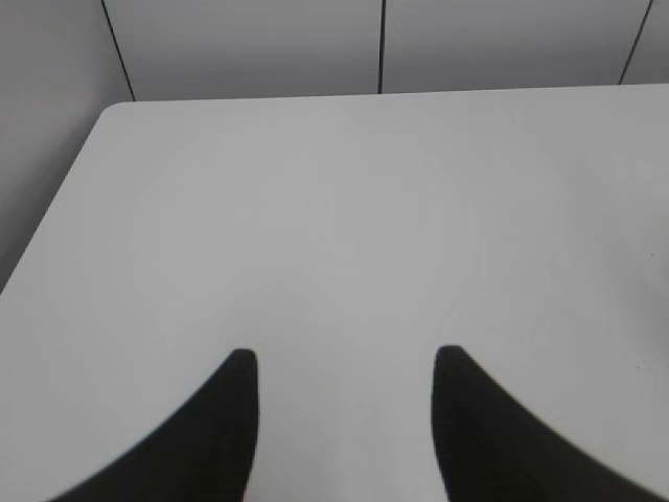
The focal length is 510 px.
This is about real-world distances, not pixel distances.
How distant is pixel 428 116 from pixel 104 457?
51.2 centimetres

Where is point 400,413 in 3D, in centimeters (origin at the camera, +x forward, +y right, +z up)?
(37.6, 4.8, -13.1)

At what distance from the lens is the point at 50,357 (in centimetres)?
41.4

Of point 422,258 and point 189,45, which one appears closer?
point 422,258

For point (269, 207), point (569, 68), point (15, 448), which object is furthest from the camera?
point (569, 68)

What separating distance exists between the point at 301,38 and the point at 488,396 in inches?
27.02

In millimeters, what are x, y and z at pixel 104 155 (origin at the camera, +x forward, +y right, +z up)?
(609, -271, 92)

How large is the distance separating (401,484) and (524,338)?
0.158 metres

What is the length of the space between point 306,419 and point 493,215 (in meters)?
0.284

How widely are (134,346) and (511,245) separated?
0.351 metres

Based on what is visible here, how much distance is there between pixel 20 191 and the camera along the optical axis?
1.855 ft

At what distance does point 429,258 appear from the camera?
1.589 feet

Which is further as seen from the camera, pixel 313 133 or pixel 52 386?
pixel 313 133

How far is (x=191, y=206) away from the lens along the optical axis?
54.3cm

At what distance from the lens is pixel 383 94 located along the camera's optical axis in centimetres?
70.0

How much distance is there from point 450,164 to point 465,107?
0.128 metres

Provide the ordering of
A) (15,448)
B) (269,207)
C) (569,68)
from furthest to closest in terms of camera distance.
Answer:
(569,68) → (269,207) → (15,448)

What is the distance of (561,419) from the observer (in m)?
0.372

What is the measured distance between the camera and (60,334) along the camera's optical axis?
1.409 ft

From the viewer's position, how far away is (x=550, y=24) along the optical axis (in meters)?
0.710

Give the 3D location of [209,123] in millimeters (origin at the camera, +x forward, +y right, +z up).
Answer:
(654, -159, 139)

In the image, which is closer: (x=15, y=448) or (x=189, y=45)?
(x=15, y=448)

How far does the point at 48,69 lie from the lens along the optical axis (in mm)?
596
